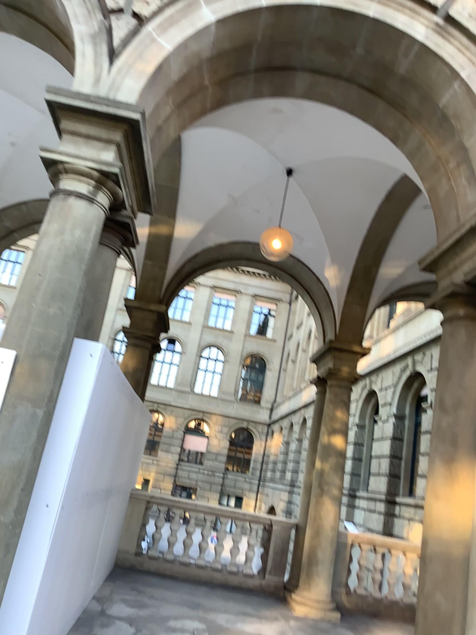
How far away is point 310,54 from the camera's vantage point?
168 inches

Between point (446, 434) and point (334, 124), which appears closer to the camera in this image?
point (446, 434)

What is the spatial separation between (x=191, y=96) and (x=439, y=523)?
3.72 m

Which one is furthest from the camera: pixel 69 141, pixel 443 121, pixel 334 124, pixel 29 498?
pixel 334 124

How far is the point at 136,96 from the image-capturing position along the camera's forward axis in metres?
3.52

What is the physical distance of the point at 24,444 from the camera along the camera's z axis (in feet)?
9.47

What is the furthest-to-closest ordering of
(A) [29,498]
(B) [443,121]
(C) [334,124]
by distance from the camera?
(C) [334,124], (B) [443,121], (A) [29,498]

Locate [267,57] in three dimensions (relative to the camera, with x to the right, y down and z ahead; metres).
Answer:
(0.25, -2.05, 4.27)

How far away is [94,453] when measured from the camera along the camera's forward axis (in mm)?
3971

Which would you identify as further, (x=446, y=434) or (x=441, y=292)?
(x=441, y=292)

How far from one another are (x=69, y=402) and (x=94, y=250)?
43.5 inches

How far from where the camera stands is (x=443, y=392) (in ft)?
12.8

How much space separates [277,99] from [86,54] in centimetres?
186

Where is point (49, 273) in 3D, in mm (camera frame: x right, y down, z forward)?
(-1107, -223, 3111)

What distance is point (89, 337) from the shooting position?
375 centimetres

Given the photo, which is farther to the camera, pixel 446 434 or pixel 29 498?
pixel 446 434

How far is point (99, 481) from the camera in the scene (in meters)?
4.52

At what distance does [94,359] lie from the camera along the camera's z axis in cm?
345

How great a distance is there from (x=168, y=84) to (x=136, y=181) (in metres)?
0.75

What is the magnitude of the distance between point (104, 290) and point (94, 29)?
1797mm

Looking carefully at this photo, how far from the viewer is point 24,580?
2980 mm

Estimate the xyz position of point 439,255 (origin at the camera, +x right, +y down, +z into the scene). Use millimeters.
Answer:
(1676, -459, 4379)

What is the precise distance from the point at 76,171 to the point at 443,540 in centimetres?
342
